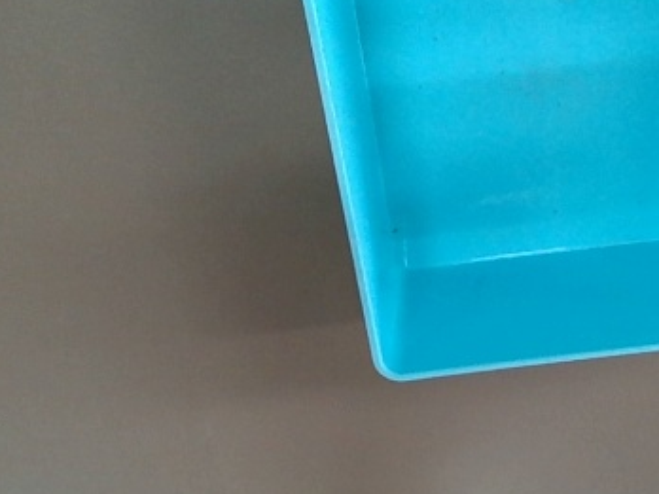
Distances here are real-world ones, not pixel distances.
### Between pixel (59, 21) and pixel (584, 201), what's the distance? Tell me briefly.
Just about 30.7 cm.

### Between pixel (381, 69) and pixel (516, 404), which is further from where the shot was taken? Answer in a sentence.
Pixel (516, 404) is the farther one.

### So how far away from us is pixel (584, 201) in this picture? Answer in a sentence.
It's about 42.9 cm away.

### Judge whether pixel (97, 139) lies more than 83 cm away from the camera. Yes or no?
No

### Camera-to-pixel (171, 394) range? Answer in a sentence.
It's 51.9 cm away.

